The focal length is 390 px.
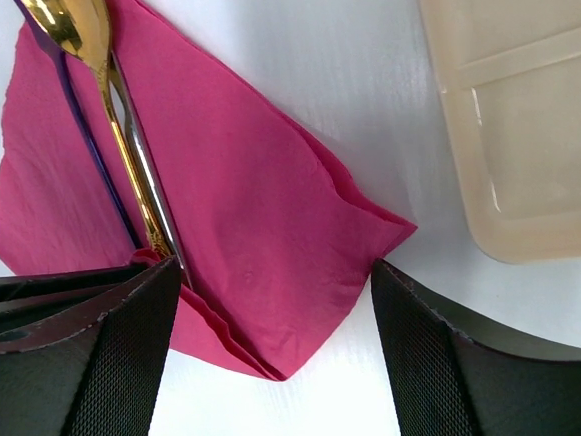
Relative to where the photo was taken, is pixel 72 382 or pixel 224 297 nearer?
pixel 72 382

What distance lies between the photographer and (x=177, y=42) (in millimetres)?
149

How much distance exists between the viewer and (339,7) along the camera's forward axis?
0.123m

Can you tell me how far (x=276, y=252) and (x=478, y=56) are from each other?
0.101 metres

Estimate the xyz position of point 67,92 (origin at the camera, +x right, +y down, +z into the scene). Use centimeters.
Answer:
(-10.4, -5.9, 18.0)

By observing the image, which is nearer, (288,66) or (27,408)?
(27,408)

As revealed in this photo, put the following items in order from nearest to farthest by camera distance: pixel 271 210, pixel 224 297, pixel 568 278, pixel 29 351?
pixel 29 351
pixel 568 278
pixel 271 210
pixel 224 297

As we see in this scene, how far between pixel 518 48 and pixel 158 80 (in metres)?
0.128

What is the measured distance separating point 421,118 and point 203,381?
0.603ft

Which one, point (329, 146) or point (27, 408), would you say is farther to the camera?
point (329, 146)

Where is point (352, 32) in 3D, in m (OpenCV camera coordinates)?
(0.020, -0.059, 0.124)

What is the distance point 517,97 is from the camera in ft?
0.341

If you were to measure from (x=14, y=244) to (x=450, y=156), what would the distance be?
0.267 metres

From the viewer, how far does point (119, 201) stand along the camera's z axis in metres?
0.193

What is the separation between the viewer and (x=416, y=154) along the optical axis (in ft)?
0.427

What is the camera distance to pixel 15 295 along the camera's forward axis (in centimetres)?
15.4

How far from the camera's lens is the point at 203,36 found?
14.6cm

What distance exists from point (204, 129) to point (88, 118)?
6.6cm

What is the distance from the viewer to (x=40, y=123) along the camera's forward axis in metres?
0.198

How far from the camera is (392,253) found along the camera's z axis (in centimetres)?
14.6

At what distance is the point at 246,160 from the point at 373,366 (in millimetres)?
103

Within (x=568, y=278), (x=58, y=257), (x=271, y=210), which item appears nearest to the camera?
(x=568, y=278)

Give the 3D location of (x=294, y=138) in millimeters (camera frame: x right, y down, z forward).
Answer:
(1, -29, 144)
